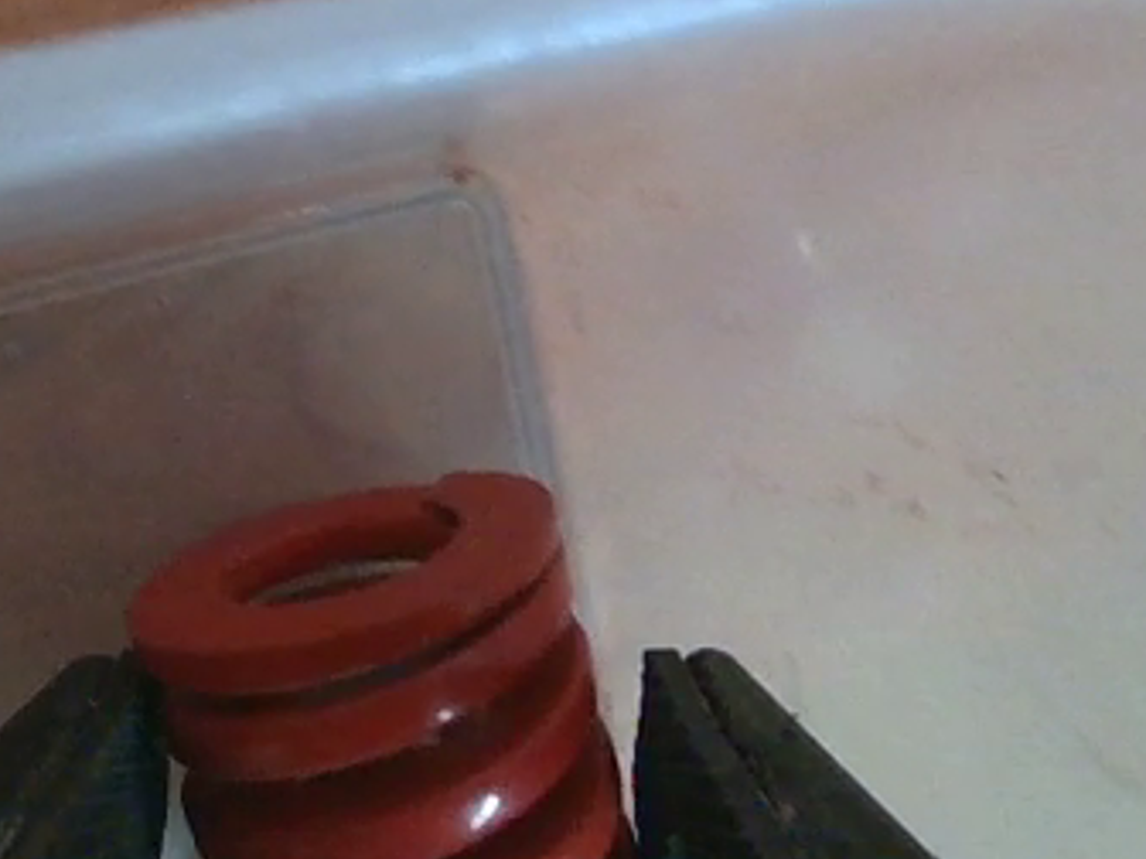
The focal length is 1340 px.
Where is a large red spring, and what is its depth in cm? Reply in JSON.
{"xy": [370, 656], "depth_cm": 8.2}
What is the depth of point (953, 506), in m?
0.129
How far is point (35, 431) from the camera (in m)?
0.101
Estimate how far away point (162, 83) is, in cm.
10.3
